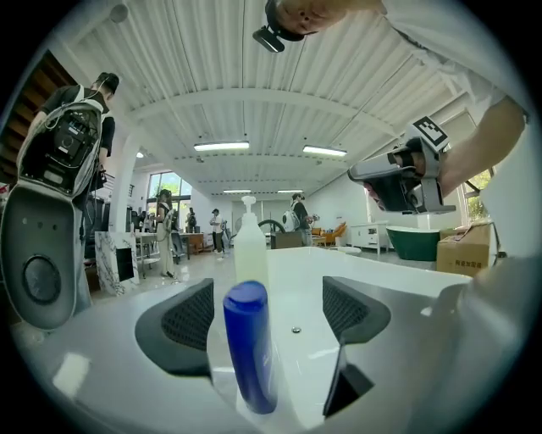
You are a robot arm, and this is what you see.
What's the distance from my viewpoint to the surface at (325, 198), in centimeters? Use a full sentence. Along the camera's viewing axis, the surface at (325, 198) is 541.7 centimeters out.
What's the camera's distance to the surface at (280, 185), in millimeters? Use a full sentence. Along the camera's viewing axis, the surface at (280, 185) is 5052 millimeters out.
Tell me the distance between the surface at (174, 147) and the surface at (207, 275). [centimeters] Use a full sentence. The distance from the surface at (174, 147) to the surface at (207, 275) is 303.9 centimeters.
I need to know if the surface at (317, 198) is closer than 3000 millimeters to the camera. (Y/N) N.
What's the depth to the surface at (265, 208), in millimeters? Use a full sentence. In camera coordinates, the surface at (265, 208) has a depth of 4998 millimeters.
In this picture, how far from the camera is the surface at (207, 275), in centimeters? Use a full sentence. The surface at (207, 275) appears at a camera distance of 211.2 centimeters.
